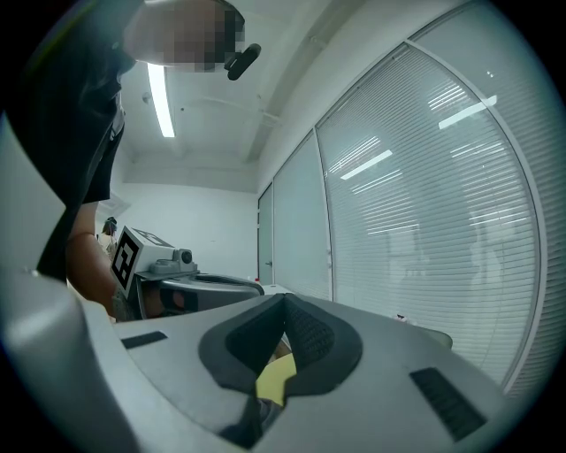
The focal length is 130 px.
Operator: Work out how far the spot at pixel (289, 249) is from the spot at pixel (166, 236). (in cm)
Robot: 241.7 centimeters
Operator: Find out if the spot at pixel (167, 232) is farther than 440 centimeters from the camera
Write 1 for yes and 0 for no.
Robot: 0
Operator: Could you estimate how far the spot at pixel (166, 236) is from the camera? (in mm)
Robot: 2106 millimeters
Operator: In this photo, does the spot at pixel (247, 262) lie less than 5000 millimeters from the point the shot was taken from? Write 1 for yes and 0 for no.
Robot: 1
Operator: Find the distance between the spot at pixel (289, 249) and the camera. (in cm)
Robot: 146.4 centimeters
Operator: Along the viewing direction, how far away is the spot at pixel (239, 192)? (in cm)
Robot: 276.4 centimeters
